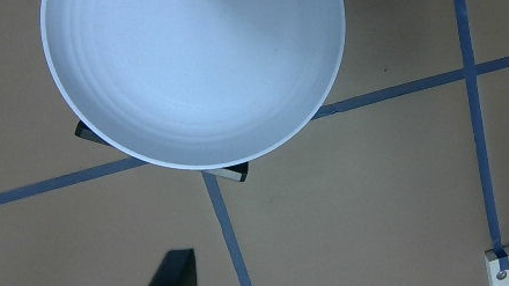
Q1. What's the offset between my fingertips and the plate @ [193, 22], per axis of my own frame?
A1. Left 10.5 centimetres; up 6.4 centimetres; forward 25.1 centimetres

